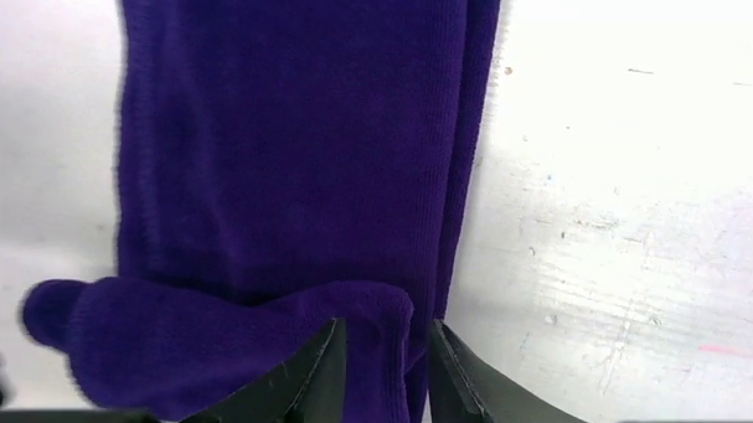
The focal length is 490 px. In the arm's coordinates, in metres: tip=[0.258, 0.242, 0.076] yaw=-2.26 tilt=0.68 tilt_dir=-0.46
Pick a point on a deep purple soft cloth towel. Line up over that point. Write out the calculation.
Deep purple soft cloth towel: pixel (300, 109)
Where the gripper would land: (402, 302)
Error right in the image ~ -0.043 m
Error up in the image ~ 0.071 m
Image right, in the arm's axes = (cos(yaw), sin(yaw)) = (cos(-2.26), sin(-2.26)) = (-0.636, -0.772)
Image up, in the arm's axes = (-sin(yaw), cos(yaw)) = (0.772, -0.636)
Move = error right * image right + error up * image up = -0.043 * (-0.636, -0.772) + 0.071 * (0.772, -0.636) = (0.082, -0.012) m
Target = tip + move = (0.258, 0.242) + (0.082, -0.012) = (0.340, 0.230) m
Length of the move = sqrt(0.082**2 + (-0.012)**2) = 0.083 m
Lined up before moving (within 0.02 m)? 0.083 >= 0.02, so no
